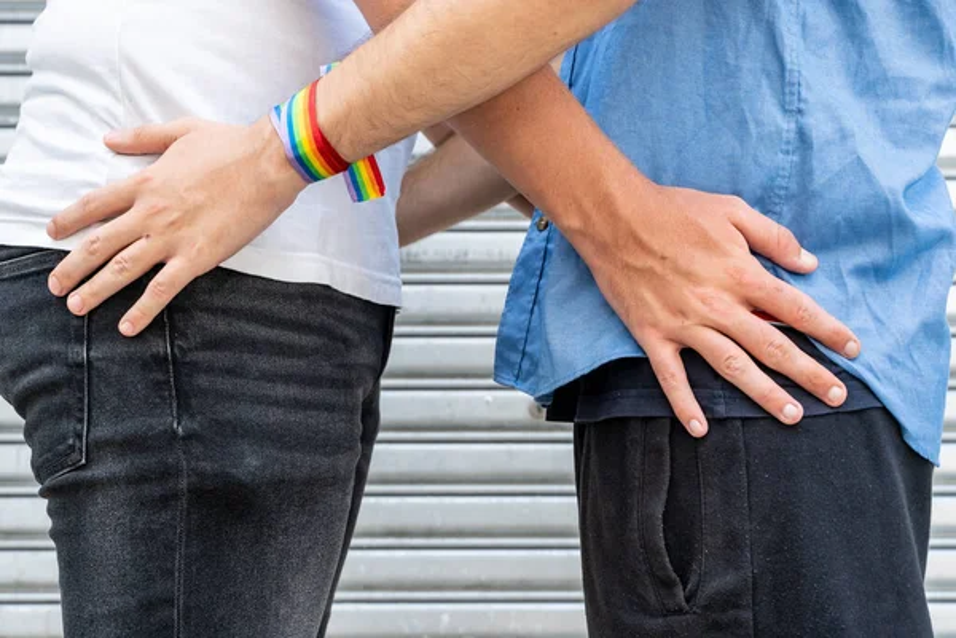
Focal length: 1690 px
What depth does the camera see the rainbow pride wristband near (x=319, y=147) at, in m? 1.092 m
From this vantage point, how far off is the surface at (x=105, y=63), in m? 1.105 m
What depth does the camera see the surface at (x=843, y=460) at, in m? 1.070 m
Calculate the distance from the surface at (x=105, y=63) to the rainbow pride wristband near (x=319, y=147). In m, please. 0.152 m
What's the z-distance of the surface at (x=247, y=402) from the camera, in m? 1.112 m
